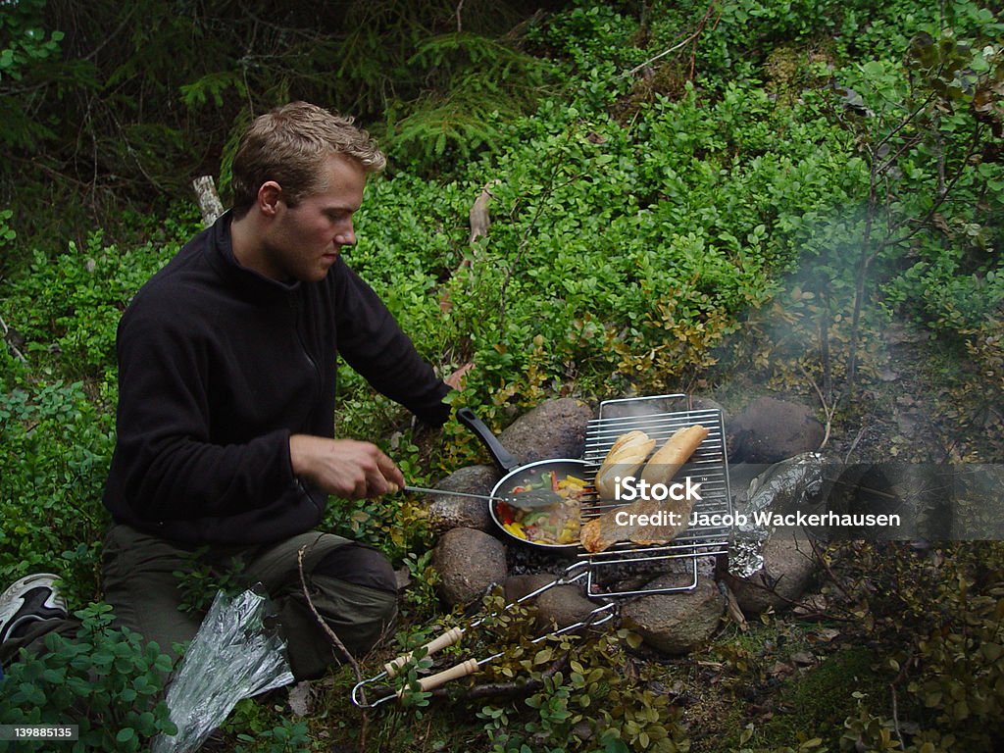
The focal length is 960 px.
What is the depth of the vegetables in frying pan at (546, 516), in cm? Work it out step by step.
Edge pixels: (490, 509), (582, 509)
Physical size ≈ 36.5 cm
Apparent size = 582 − 490 = 92 px
Distance = focal length × physical size ÷ apparent size = 960 × 36.5 ÷ 92 = 380.9 cm
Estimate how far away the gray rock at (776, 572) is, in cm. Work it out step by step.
Edge pixels: (737, 604), (813, 544)
Physical size ≈ 34.2 cm
Apparent size = √((813 − 737)² + (604 − 544)²) = 97 px
Distance = focal length × physical size ÷ apparent size = 960 × 34.2 ÷ 97 = 338.5 cm
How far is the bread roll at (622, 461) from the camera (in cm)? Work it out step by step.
Edge pixels: (645, 432), (600, 498)
Physical size ≈ 30.1 cm
Apparent size = √((645 − 600)² + (498 − 432)²) = 80 px
Distance = focal length × physical size ÷ apparent size = 960 × 30.1 ÷ 80 = 361.2 cm
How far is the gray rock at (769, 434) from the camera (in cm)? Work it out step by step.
Edge pixels: (726, 429), (824, 429)
Physical size ≈ 39.3 cm
Apparent size = 824 − 726 = 98 px
Distance = focal length × physical size ÷ apparent size = 960 × 39.3 ÷ 98 = 385.0 cm
